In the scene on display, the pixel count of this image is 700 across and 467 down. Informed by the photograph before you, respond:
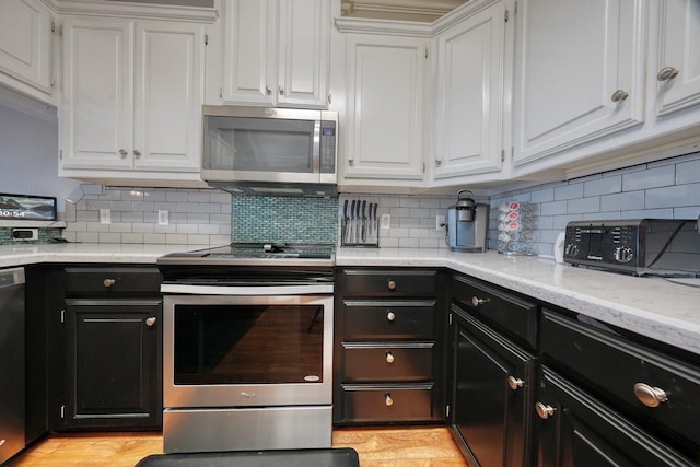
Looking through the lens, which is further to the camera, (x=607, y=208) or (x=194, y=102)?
(x=194, y=102)

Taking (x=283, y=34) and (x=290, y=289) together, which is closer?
(x=290, y=289)

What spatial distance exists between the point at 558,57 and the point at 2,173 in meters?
3.05

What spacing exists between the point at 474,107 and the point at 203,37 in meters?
1.55

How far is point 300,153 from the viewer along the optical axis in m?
1.61

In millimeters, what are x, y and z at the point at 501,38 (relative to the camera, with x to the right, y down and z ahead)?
(749, -963, 1456)

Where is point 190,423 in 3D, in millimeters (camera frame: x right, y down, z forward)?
(-723, 865, 1338)

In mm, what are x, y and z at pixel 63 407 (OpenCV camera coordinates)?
(-1339, 814, 1378)

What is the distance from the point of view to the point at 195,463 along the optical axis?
1254mm

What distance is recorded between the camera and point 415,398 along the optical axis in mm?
1478

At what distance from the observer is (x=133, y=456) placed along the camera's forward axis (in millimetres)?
1324

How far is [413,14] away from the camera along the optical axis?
2137 mm

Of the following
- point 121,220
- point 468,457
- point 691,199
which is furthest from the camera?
point 121,220

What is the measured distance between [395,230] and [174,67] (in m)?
1.65

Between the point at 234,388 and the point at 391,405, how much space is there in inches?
29.9

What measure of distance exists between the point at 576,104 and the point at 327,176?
3.60 feet

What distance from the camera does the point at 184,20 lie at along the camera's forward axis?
5.41 ft

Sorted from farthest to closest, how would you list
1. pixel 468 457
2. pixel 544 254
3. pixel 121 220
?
pixel 121 220 → pixel 544 254 → pixel 468 457

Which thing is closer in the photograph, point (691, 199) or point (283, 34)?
point (691, 199)

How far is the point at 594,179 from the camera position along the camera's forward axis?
4.26ft

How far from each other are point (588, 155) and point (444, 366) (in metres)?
1.09

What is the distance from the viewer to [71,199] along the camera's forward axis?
194 centimetres

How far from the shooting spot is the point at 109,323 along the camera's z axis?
137 cm
